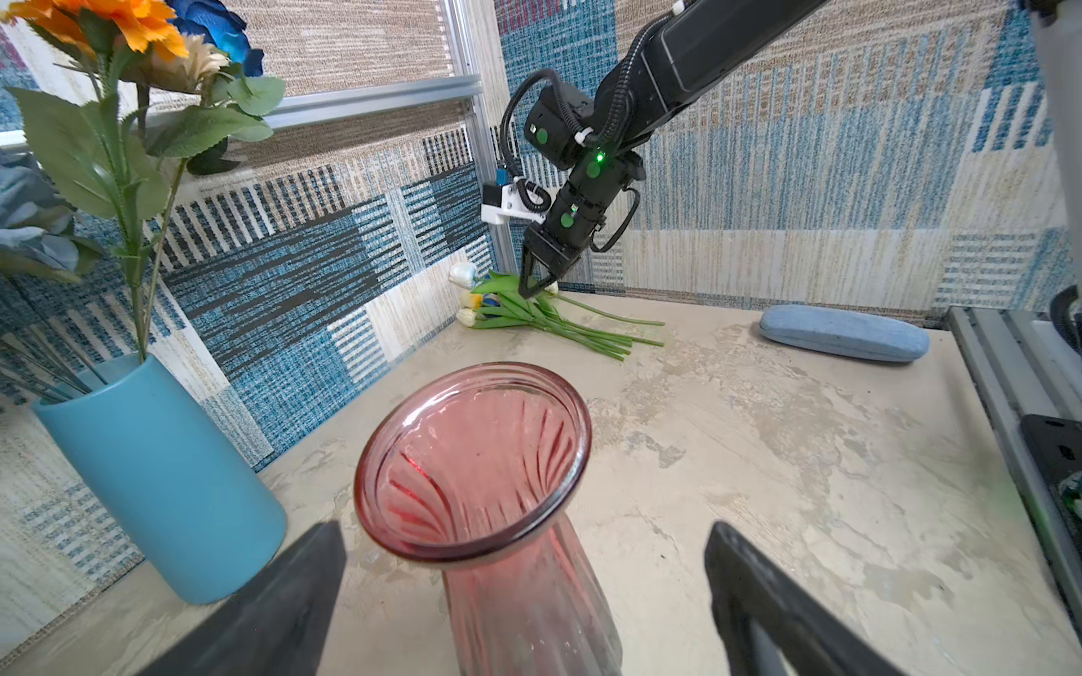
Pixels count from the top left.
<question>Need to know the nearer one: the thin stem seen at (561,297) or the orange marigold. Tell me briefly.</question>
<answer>The orange marigold, by the look of it.</answer>
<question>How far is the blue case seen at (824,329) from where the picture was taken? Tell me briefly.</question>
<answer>Somewhere near 0.463 m.</answer>
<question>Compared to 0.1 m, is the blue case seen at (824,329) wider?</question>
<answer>no</answer>
